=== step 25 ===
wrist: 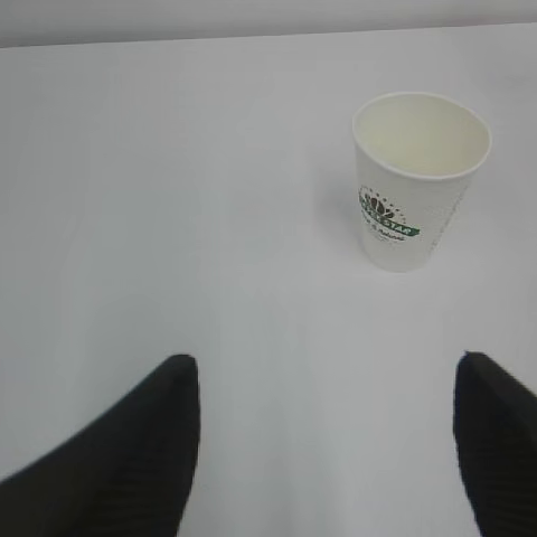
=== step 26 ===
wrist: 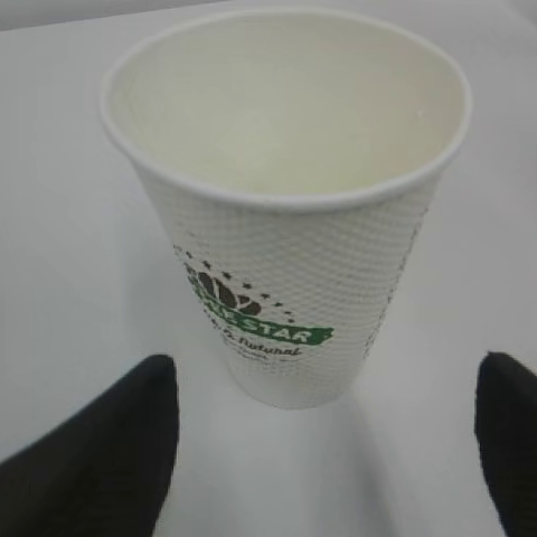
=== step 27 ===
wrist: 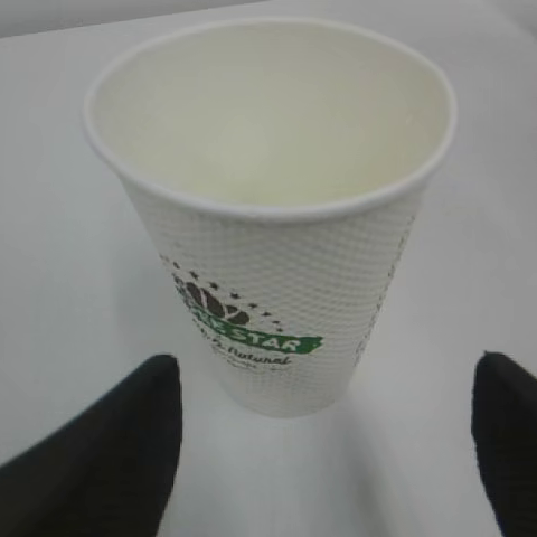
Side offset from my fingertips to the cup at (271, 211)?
left 0.4 inches
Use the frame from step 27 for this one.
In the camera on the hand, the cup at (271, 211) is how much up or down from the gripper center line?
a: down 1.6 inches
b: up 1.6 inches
b: up 1.6 inches
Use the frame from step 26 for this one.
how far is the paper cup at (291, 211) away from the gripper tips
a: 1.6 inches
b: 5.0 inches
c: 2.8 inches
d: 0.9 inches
a: 1.6 inches
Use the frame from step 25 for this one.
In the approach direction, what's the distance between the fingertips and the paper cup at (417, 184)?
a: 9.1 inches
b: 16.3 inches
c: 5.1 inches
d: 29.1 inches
a: 9.1 inches
